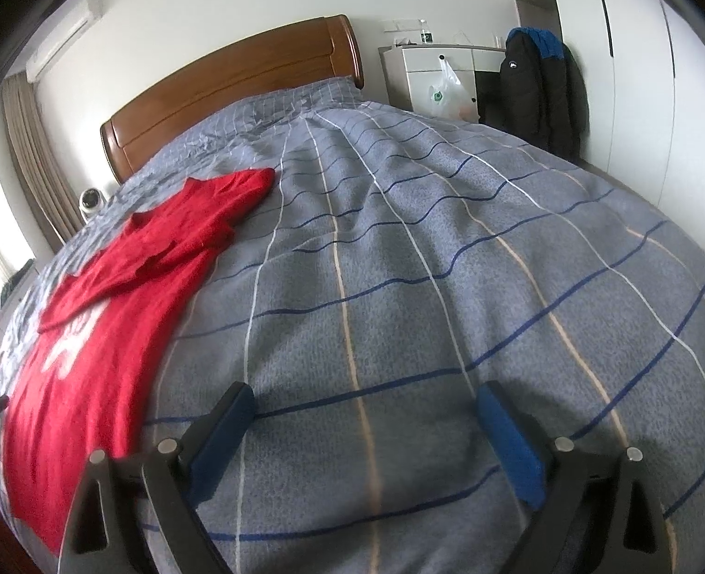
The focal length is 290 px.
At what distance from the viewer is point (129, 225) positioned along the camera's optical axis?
33.9 centimetres

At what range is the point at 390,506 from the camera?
0.208 ft

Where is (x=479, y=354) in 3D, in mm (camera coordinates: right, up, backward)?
(47, -25, -97)

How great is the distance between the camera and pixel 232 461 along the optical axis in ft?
0.256

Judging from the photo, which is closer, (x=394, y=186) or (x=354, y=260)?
(x=354, y=260)

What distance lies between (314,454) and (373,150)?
26.9 centimetres

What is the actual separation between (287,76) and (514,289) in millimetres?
1703

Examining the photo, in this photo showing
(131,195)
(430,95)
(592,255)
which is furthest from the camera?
(430,95)

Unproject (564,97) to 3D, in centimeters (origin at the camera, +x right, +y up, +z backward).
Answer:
(111.3, 105.2, -95.8)

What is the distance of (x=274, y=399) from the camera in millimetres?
95

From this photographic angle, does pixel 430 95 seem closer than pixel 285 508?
No

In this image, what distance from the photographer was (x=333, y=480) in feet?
0.231

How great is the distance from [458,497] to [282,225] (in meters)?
0.203

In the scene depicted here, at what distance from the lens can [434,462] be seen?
72 millimetres

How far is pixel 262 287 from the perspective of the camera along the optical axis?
14.8cm

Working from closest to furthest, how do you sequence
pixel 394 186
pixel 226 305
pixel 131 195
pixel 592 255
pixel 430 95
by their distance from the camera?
pixel 592 255, pixel 226 305, pixel 394 186, pixel 131 195, pixel 430 95

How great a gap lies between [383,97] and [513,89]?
32.09 inches

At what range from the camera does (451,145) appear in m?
0.231

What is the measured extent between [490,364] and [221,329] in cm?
12.2

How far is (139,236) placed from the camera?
0.296 metres

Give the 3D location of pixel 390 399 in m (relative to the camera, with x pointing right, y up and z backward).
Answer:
(0.013, -0.037, -0.090)

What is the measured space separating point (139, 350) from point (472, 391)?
16.1cm

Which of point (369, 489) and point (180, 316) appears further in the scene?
point (180, 316)
